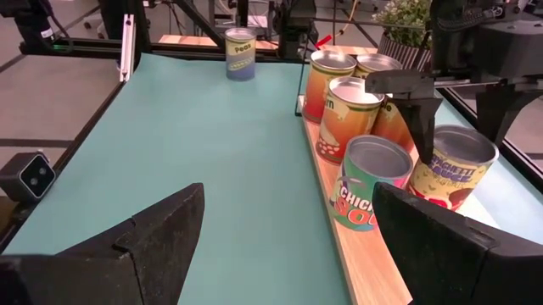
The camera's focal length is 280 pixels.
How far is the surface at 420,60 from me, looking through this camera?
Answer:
0.537 m, roughly.
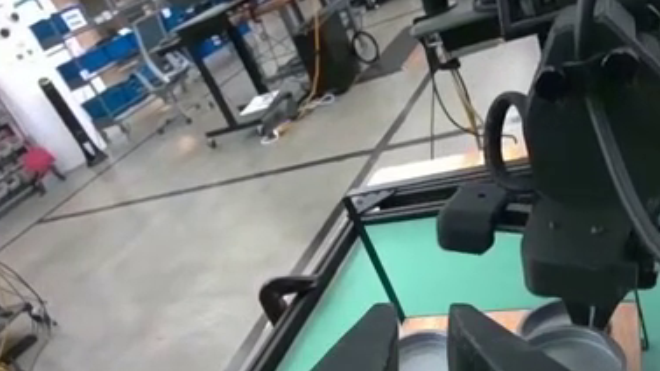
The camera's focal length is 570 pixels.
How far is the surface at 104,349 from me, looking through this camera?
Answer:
2.732 m, roughly.
